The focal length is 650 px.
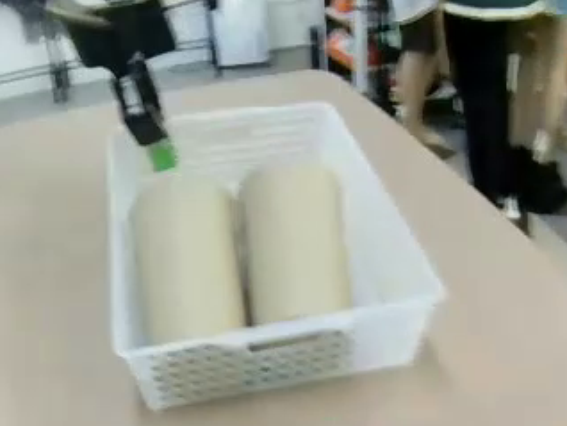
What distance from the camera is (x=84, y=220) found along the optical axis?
0.67 m

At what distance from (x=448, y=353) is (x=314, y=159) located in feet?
0.85

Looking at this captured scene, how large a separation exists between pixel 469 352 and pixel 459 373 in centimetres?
2.5

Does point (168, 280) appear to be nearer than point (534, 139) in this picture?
Yes

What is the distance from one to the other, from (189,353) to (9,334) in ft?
0.70

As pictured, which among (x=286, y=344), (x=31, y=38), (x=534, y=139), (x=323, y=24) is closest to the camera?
(x=286, y=344)

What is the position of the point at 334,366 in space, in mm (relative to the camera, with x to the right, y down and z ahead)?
(36, 104, 432)

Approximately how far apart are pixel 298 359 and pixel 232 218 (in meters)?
0.12

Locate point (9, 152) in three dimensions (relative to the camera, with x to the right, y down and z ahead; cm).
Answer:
(-38.5, -9.4, 86.2)

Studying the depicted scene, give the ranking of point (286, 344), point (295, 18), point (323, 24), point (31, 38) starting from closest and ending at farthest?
point (286, 344)
point (323, 24)
point (31, 38)
point (295, 18)

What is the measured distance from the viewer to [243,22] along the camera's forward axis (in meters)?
3.87

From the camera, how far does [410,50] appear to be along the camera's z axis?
2.37 meters

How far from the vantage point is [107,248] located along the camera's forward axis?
0.61 m

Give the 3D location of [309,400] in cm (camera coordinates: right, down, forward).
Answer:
(1.9, 12.6, 42.6)

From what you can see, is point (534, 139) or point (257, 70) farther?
point (257, 70)

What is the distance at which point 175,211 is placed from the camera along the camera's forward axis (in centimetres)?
45.8

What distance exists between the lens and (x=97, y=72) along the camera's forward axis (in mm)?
3922

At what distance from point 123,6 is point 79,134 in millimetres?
465

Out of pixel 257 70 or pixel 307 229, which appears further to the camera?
pixel 257 70

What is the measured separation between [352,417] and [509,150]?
1866 millimetres

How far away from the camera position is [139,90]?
0.52 meters

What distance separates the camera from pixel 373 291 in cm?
52.3

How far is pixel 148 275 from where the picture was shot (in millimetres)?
447
